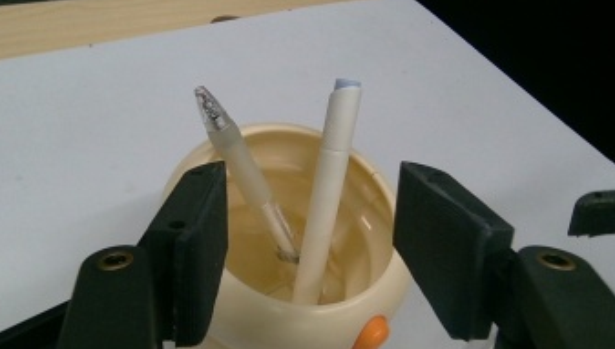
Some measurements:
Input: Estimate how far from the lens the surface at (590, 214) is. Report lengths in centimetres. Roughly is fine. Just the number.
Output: 20
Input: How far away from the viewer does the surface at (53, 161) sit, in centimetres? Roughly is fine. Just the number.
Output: 24
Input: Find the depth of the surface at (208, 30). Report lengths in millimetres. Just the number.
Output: 363
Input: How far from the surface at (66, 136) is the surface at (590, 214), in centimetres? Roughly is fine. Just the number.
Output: 30
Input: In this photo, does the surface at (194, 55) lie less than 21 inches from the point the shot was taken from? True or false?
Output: True
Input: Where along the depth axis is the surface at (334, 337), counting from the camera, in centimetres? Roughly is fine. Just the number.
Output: 13
